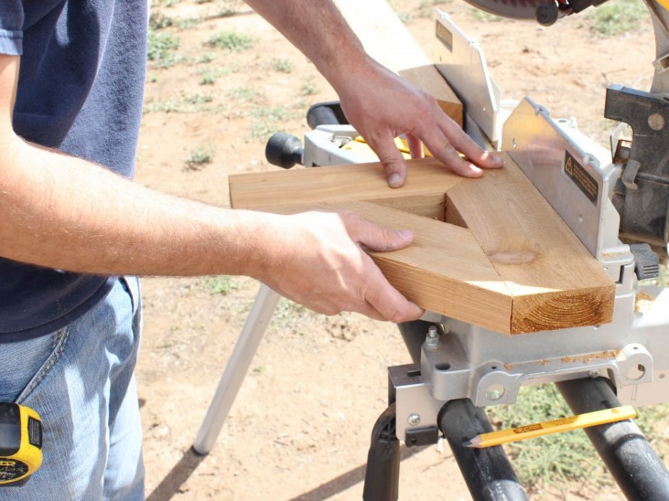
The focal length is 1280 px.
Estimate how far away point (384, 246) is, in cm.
111.2
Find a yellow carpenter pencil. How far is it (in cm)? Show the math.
Position in the image: (552, 427)
Edges: (464, 443), (634, 410)
Size in pixels = sqrt((634 - 464)**2 + (443 - 410)**2) = 173 px
True size ~ 14.5 cm
Depth = focal length * true size / size in pixels = 1280 * 14.5 / 173 = 107.3 cm
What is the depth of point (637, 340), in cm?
112.1
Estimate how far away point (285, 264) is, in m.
1.097
